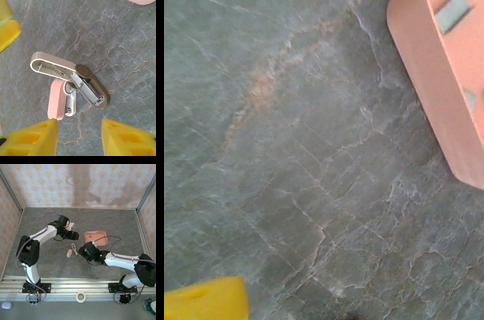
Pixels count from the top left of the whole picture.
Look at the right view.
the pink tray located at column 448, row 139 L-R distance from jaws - right: 3.8 cm
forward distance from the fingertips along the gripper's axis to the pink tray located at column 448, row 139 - 10.7 cm
